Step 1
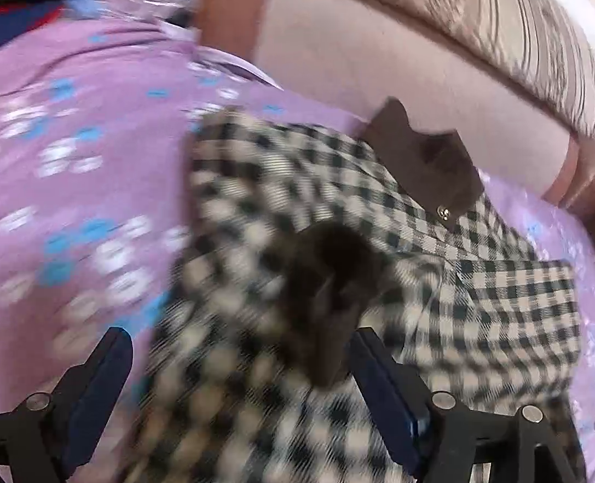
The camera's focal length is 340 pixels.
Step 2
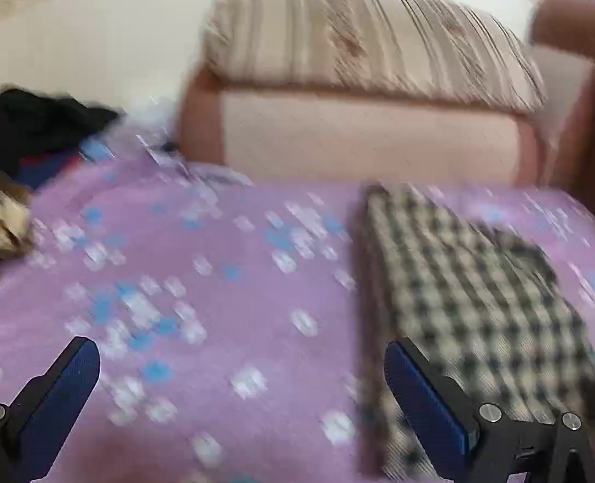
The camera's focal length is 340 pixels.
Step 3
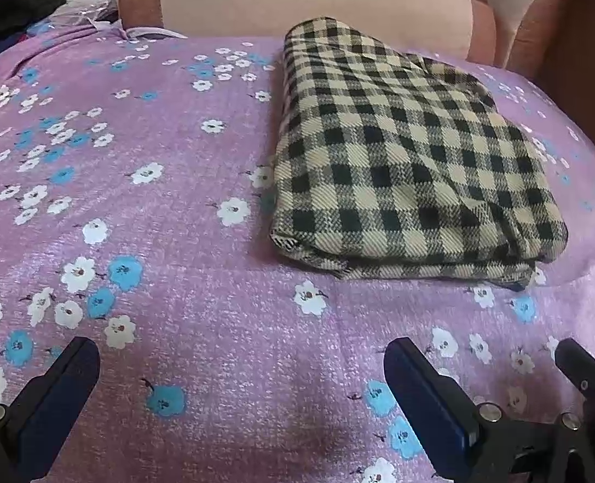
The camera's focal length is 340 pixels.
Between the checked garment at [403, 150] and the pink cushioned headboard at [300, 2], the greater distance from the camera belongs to the pink cushioned headboard.
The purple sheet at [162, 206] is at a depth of 22.3 cm.
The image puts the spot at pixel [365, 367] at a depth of 16.5 cm.
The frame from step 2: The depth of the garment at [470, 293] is 26.6 cm.
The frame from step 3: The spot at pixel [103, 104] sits 30.9 cm from the camera.
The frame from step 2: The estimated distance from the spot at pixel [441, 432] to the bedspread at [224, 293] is 29.7 cm.
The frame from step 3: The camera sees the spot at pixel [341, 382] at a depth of 16.0 cm.
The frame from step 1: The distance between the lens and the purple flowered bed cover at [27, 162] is 20.2 cm.
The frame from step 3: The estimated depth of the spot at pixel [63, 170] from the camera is 23.6 cm.
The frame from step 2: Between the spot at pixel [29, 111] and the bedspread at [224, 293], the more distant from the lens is the spot at pixel [29, 111].
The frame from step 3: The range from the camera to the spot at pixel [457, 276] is 20.2 cm.
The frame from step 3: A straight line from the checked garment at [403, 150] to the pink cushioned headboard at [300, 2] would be 47.1 cm long.
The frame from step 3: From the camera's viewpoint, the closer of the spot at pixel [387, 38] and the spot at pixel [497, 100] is the spot at pixel [497, 100].
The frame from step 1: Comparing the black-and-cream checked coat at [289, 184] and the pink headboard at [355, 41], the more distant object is the pink headboard.
